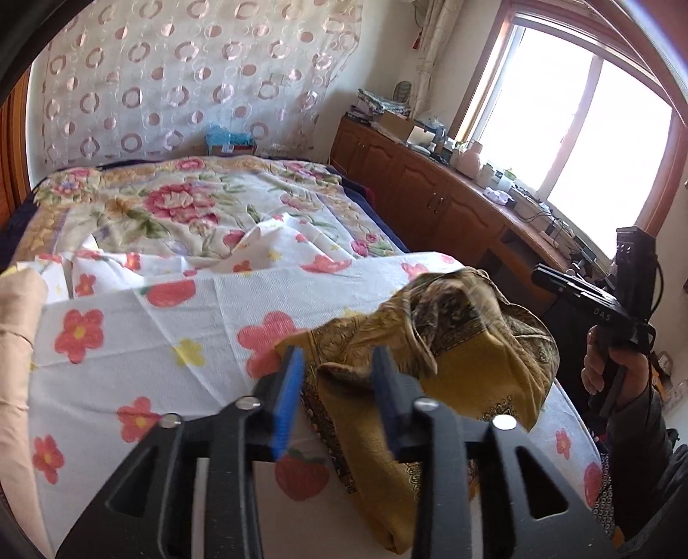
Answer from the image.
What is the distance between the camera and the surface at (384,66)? 1.48 metres
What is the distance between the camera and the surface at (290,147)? 1.69 metres
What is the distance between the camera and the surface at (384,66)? 1.48 metres
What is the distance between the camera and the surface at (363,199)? 1.12 metres
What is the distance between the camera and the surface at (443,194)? 1.24 metres
